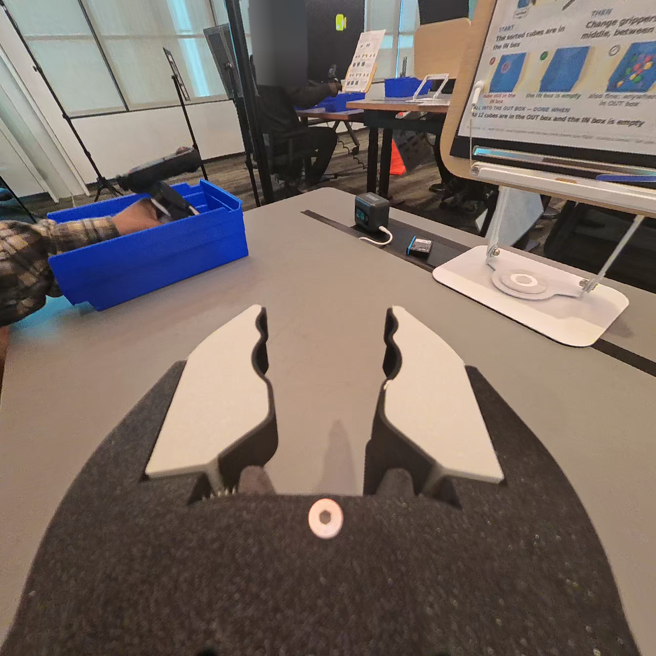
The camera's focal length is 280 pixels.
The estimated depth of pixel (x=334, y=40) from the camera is 357 cm.
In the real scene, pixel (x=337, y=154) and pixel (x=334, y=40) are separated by 128 cm, point to point.
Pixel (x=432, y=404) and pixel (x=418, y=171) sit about 423 cm from each other.
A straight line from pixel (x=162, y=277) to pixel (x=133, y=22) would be 511 cm long.
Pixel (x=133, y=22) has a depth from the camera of 336 cm.
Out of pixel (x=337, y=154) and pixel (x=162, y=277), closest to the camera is pixel (x=162, y=277).
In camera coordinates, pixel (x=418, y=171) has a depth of 358 cm.
